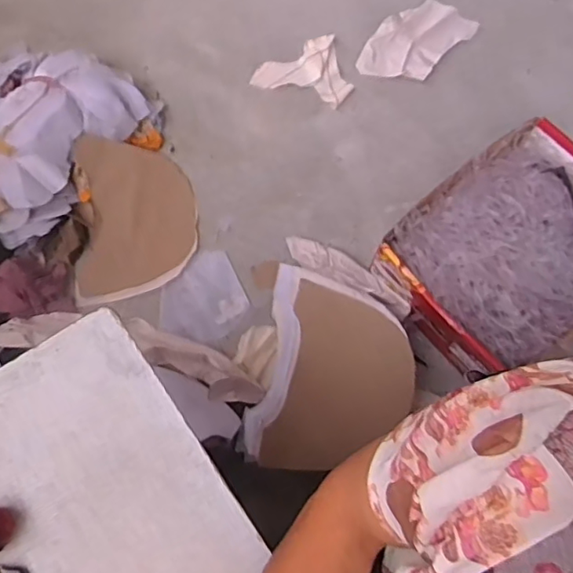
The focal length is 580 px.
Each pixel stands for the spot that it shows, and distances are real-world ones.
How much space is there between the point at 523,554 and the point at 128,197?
89.1 cm

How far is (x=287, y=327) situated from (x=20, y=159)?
50.5 centimetres

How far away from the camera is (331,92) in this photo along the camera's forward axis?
111.0cm

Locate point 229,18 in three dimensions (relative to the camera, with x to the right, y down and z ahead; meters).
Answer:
(-0.113, -0.534, 1.146)

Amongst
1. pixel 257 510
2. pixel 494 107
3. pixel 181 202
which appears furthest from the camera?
pixel 494 107

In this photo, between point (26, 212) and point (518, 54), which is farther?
point (518, 54)

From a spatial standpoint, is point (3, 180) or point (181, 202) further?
point (181, 202)

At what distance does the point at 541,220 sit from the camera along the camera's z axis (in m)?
0.902

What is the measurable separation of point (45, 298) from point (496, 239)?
706 mm

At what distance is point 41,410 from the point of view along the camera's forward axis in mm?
487

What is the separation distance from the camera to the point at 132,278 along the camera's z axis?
983 mm

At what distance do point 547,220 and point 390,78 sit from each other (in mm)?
427

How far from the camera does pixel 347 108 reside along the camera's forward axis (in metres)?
1.107

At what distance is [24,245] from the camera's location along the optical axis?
0.937m

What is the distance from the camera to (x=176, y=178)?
1.028m

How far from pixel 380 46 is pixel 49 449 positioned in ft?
3.204

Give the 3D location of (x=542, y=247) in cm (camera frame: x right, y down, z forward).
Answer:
(39.6, -6.0, 88.9)

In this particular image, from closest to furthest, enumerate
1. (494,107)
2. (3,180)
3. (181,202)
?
1. (3,180)
2. (181,202)
3. (494,107)

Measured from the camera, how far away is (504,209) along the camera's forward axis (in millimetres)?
889

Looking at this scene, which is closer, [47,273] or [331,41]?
[47,273]

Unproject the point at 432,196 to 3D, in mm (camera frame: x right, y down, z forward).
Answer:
(233, -144, 920)

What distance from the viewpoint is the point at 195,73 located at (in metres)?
1.112

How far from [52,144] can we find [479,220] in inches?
27.21
